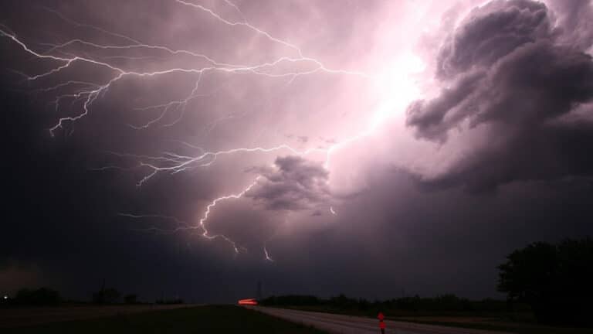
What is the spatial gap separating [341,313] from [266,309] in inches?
985

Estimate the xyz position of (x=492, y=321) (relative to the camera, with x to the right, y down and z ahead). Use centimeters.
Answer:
(1788, 1407, 3306)

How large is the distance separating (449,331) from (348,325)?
8.11 metres

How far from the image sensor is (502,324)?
28141 millimetres

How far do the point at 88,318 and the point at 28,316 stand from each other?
15.0 feet

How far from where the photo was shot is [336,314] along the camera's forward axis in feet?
178

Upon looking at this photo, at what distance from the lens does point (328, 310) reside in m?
75.3

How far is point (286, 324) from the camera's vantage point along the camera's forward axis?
28250 millimetres

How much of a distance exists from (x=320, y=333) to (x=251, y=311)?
4629cm

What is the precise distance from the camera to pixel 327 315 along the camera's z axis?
1870 inches

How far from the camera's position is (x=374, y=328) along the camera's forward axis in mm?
24328

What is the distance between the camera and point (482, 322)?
1256 inches

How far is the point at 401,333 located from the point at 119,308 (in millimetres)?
59173

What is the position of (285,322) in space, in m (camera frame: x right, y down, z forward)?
(-0.97, 13.41, 31.36)

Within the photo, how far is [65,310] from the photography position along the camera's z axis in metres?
43.0

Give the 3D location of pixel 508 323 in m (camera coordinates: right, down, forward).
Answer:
(17.16, 12.66, 29.30)

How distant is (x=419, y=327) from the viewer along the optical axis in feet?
82.0

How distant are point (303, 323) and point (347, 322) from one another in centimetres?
573
